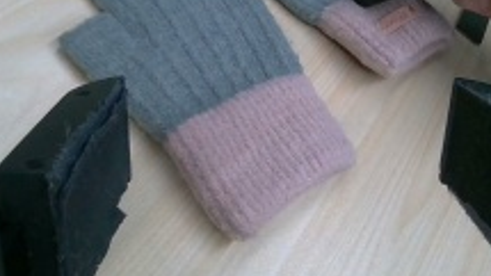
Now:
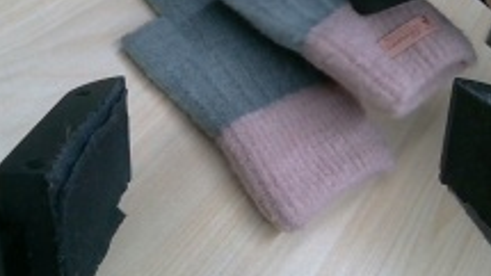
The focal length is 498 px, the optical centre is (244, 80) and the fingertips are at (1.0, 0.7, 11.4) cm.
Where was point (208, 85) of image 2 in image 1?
[154, 85]
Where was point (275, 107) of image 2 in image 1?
[226, 107]
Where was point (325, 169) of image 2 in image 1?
[279, 172]
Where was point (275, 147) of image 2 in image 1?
[225, 150]
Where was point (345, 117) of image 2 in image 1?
[303, 113]
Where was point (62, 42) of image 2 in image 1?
out of view
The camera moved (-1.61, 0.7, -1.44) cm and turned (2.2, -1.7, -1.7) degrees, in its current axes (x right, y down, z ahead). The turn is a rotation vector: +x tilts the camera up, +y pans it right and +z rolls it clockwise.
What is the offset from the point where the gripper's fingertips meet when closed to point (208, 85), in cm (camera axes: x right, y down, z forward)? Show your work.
In image 1: (154, 85)
Lens distortion: small
Without the rotation = (154, 85) rotated by (-2.2, 1.7, 1.7) degrees = (169, 102)
Disparity in x = 169 − 208 = -39 px
Pixels from centre = 169 − 244 = -75 px
Depth = (focal length × move right − pixels from centre × move ahead) / disparity = (498 × (-1.61) − (-75) × (-1.44)) / (-39) = (-801.78 − 108) / (-39) = -909.78 / (-39) = 23.3 cm
Right of the camera = (x − centre x) × depth / focal length = (208 − 244) × 23.3 / 498 = -1.7 cm
Down from the camera = (y − centre y) × depth / focal length = (85 − 80) × 23.3 / 498 = 0.2 cm
Offset = (right, down, depth) − fingertips = (-1.7, 0.2, 23.3) − (1.0, 0.7, 11.4) = (-2.7, -0.5, 11.9) cm
Between the fingers? no
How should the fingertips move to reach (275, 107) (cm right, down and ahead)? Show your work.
In image 1: (226, 107)
Lens distortion: small
Without the rotation = (226, 107) rotated by (-2.2, 1.7, 1.7) degrees = (240, 126)
Disparity in x = 240 − 275 = -35 px
Pixels from centre = 240 − 244 = -4 px
Depth = (focal length × move right − pixels from centre × move ahead) / disparity = (498 × (-1.61) − (-4) × (-1.44)) / (-35) = (-801.78 − 5.76) / (-35) = -807.54 / (-35) = 23.1 cm
Right of the camera = (x − centre x) × depth / focal length = (275 − 244) × 23.1 / 498 = 1.4 cm
Down from the camera = (y − centre y) × depth / focal length = (107 − 80) × 23.1 / 498 = 1.3 cm
Offset = (right, down, depth) − fingertips = (1.4, 1.3, 23.1) − (1.0, 0.7, 11.4) = (0.4, 0.6, 11.7) cm
Between the fingers? no
